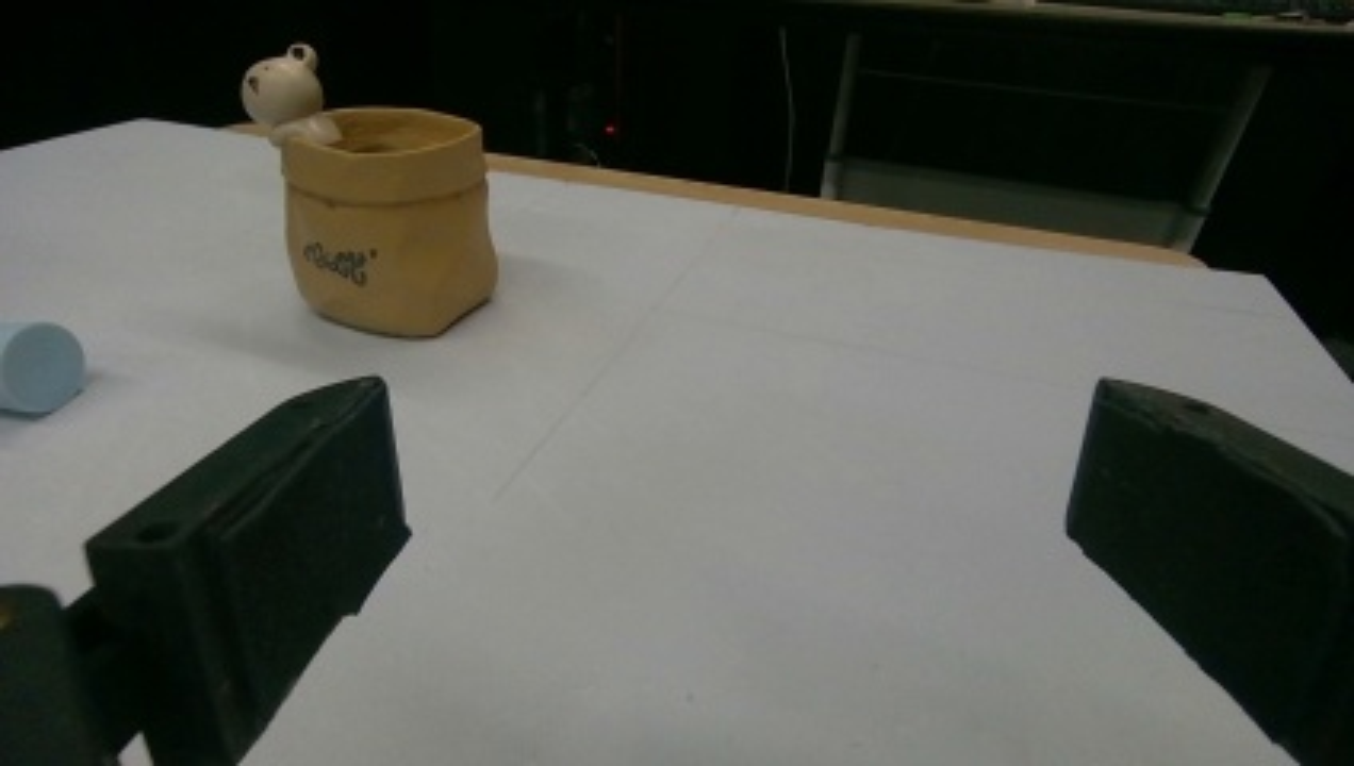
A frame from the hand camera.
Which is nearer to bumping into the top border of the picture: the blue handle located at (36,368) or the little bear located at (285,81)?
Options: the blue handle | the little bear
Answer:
the little bear
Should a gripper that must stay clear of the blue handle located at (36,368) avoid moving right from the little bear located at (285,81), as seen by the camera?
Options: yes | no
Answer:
no
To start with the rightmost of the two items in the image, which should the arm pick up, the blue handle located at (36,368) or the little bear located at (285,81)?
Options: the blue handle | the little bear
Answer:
the little bear
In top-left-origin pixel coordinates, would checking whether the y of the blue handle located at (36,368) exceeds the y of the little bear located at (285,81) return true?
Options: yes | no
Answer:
yes
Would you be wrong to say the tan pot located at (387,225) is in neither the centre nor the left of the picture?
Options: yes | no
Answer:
yes
